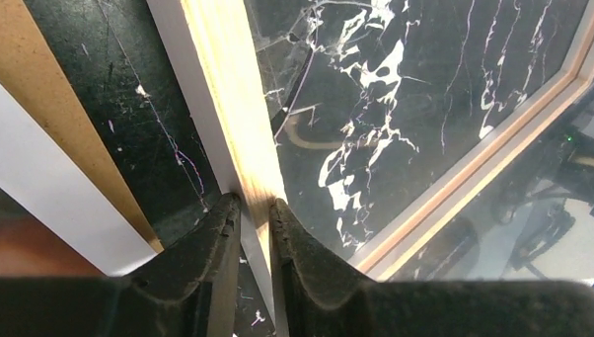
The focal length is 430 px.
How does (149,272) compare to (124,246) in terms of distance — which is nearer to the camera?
(149,272)

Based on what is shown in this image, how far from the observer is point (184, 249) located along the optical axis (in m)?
0.094

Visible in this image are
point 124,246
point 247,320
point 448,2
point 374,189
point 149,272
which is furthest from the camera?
point 374,189

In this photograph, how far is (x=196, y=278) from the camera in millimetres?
78

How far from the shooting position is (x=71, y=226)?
11.3cm

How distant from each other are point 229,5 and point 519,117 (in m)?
0.317

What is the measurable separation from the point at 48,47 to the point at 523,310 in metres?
0.098

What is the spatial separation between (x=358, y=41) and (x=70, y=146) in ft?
0.364

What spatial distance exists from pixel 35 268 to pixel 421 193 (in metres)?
0.251

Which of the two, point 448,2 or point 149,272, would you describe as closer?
point 149,272

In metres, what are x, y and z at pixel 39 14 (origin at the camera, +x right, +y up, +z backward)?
(-0.054, 0.032, -0.084)

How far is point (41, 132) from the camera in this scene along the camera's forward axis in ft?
0.307

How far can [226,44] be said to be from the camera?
107 mm

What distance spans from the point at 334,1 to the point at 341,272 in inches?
3.84

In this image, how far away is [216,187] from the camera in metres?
0.155

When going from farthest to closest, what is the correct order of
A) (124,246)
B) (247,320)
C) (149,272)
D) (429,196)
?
(429,196)
(247,320)
(124,246)
(149,272)

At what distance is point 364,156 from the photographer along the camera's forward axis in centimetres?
22.0

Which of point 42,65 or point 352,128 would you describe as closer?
point 42,65

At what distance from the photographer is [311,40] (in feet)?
0.482

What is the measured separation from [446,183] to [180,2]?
0.855 ft

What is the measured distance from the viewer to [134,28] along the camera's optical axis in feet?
0.328

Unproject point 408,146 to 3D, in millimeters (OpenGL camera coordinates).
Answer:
(63, 13, -251)

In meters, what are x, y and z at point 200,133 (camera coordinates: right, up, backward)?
(-0.031, 0.011, -0.133)
